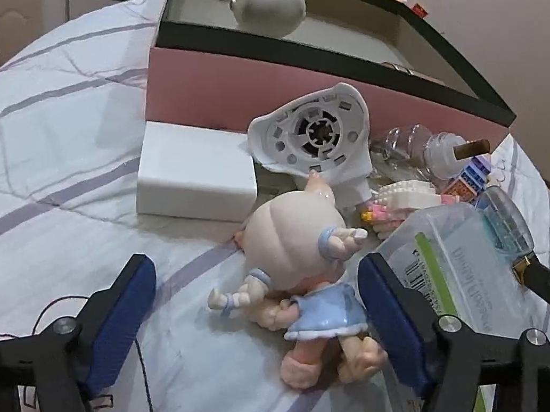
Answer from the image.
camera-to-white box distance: 131 mm
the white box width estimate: 48 mm
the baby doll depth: 110 mm
